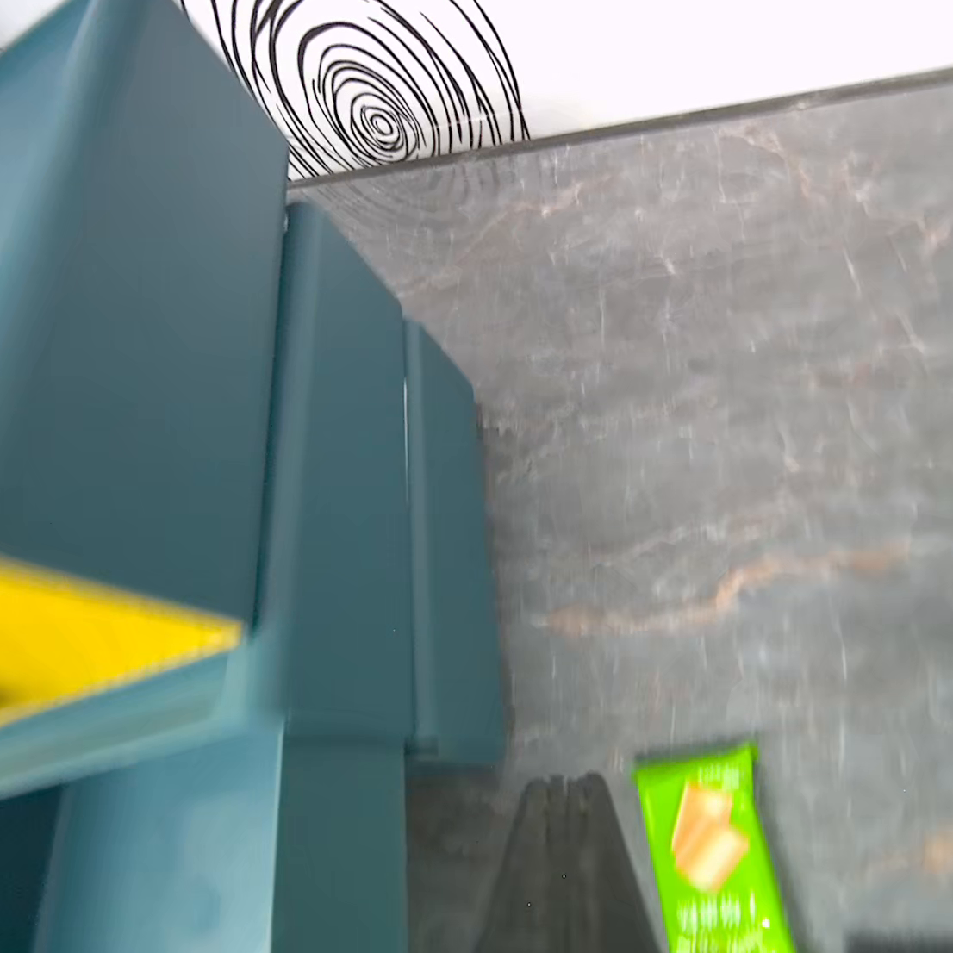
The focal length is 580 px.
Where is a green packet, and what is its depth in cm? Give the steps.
Position in the image: (713, 872)
Endpoints: (658, 887), (771, 865)
Size in the image = √((771 − 658)² + (887 − 865)²) = 115 px
True size ≈ 4.3 cm
Distance = focal length × true size / size in the image = 580 × 4.3 / 115 = 21.7 cm
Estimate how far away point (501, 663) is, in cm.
29.5
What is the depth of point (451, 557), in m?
0.267
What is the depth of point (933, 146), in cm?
31.9
